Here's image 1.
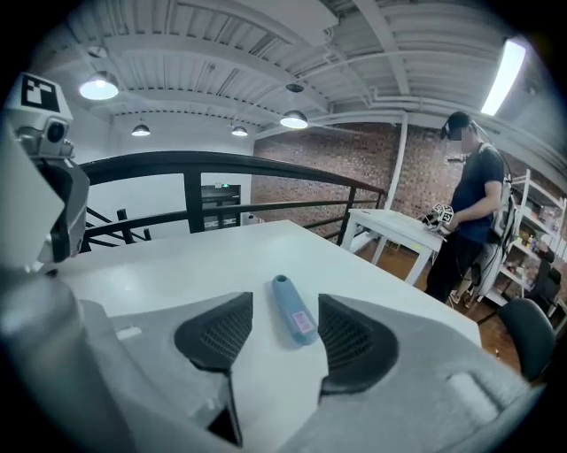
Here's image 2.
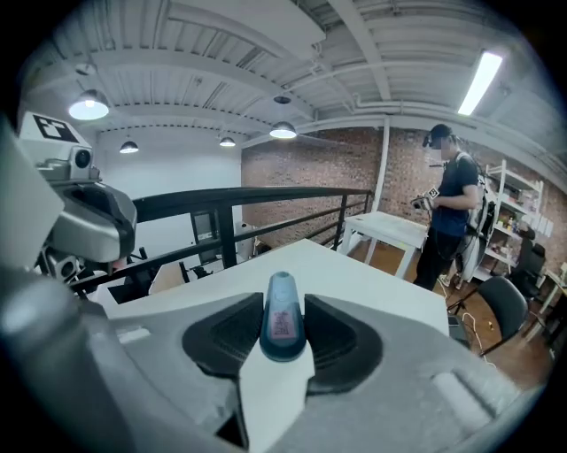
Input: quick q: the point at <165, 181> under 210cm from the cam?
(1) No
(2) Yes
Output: (1) No
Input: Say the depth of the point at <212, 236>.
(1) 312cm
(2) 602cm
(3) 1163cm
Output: (2) 602cm
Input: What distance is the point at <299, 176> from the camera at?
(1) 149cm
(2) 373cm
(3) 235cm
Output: (2) 373cm
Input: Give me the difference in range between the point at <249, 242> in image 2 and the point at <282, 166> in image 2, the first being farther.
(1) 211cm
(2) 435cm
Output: (1) 211cm
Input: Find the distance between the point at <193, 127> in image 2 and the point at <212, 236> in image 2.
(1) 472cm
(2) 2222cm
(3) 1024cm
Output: (1) 472cm
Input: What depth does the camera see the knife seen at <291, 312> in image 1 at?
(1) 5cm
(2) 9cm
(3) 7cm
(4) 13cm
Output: (4) 13cm
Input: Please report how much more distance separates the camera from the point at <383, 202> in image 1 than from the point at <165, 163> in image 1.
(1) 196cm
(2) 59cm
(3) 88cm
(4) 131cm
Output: (1) 196cm
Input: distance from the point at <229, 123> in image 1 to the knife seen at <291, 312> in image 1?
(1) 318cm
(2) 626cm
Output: (2) 626cm
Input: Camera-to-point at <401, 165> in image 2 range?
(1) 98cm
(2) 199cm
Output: (2) 199cm
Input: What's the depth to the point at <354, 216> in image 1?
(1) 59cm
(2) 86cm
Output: (2) 86cm
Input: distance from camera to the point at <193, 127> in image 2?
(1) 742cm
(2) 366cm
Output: (2) 366cm
